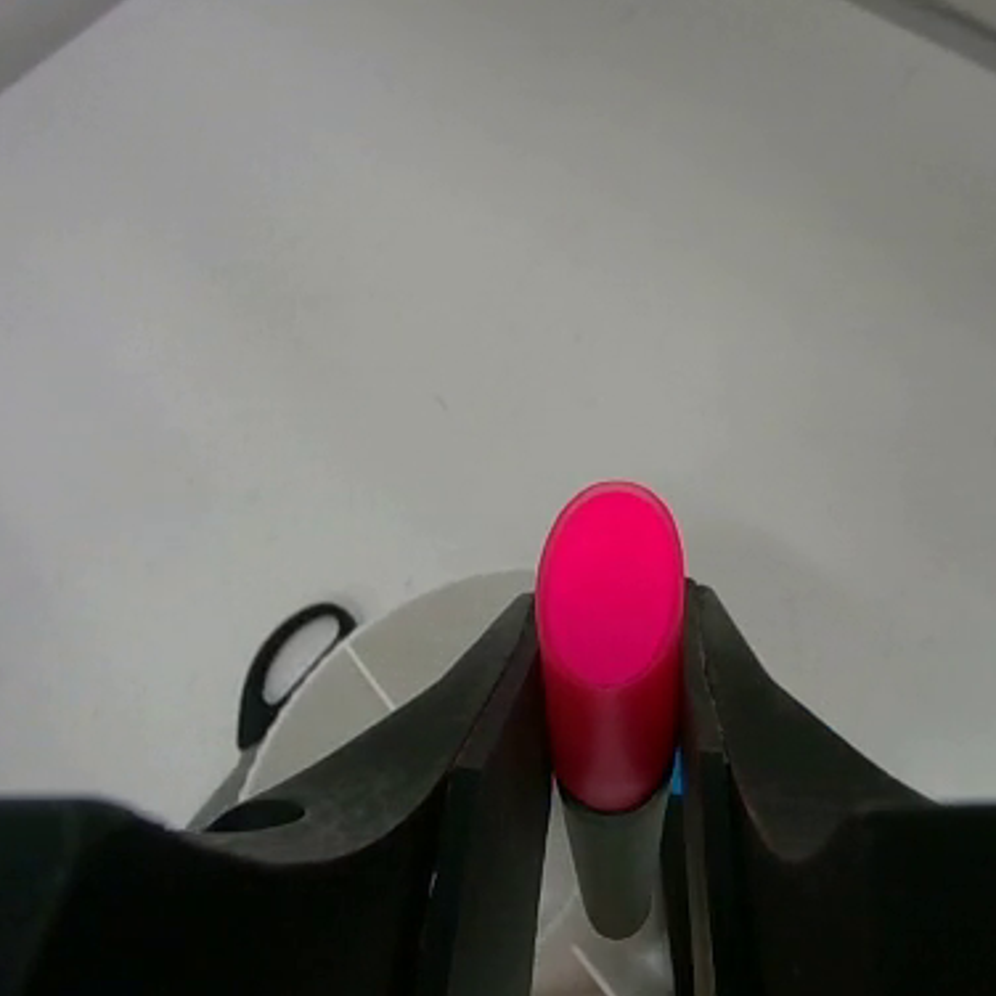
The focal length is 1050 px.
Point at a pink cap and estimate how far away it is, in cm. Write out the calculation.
Location: (613, 570)
Opposite edges: (610, 483), (610, 809)
Apparent size = 809 − 483 = 326 px
Physical size ≈ 4.0 cm
Depth = focal length × physical size / apparent size = 1050 × 4.0 / 326 = 12.9 cm
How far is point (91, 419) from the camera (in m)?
0.48
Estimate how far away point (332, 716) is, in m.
0.29
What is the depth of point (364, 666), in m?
0.29
